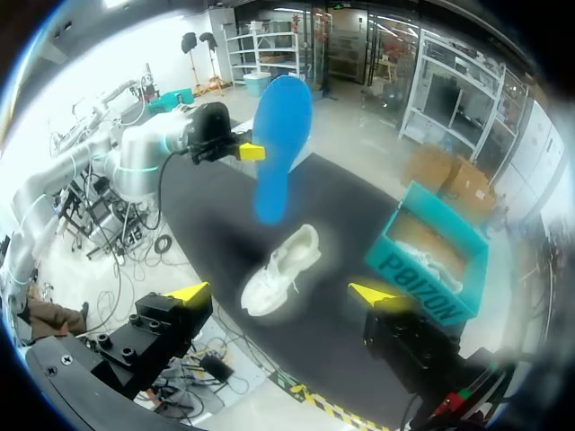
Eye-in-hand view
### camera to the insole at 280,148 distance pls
Roughly 26.1 cm from the viewpoint.

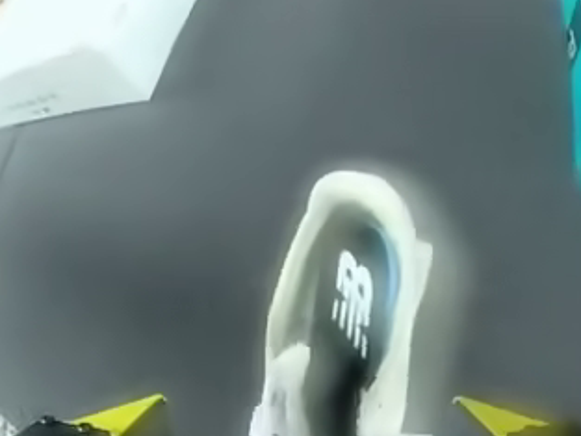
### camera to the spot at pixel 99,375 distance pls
Roughly 31.9 cm from the viewpoint.

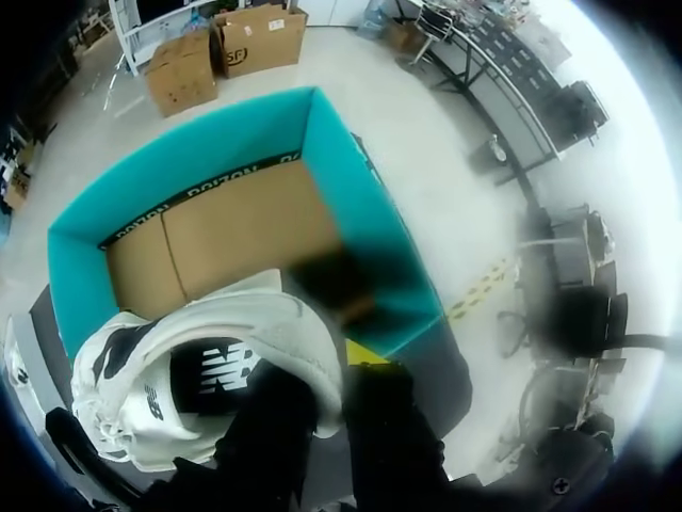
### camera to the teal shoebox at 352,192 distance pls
Roughly 24.9 cm from the viewpoint.

